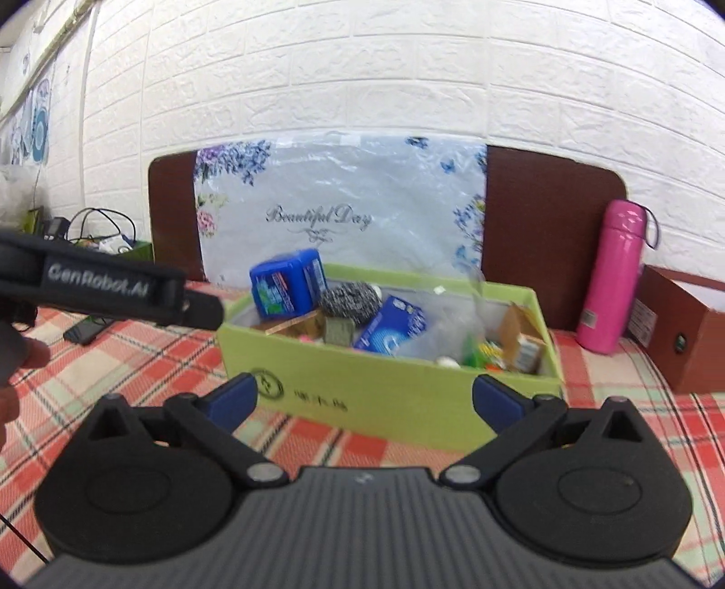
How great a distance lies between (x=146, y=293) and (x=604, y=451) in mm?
137

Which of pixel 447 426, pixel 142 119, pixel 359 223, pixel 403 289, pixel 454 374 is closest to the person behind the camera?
pixel 454 374

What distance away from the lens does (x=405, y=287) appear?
37.1cm

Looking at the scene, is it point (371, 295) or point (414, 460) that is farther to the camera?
point (371, 295)

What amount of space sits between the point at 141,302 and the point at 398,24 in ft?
1.644

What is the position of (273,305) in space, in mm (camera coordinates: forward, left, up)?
(312, 85, -12)

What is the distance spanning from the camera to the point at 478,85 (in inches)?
15.02

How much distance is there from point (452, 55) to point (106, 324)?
64.5 cm

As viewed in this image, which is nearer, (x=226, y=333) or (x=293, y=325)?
(x=226, y=333)

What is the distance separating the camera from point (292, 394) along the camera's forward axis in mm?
273

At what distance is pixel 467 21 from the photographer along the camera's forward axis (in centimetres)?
34.5

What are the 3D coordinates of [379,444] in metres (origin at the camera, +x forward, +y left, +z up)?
(0.258, -0.013, -0.125)

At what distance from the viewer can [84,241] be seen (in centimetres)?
65.5

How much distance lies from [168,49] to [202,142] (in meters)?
0.263

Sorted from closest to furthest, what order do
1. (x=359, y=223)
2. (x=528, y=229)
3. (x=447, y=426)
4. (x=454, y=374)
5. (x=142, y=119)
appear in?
(x=454, y=374), (x=447, y=426), (x=528, y=229), (x=359, y=223), (x=142, y=119)

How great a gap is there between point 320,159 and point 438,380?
0.367 m

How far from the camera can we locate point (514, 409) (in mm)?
94

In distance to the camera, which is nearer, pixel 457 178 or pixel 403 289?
pixel 403 289

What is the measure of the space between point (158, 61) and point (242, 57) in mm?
251

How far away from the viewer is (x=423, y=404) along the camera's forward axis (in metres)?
0.234

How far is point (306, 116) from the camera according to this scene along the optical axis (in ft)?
1.531

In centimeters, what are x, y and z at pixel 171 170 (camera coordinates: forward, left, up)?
(55.4, 37.5, 24.1)

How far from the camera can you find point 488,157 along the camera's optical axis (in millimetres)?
396
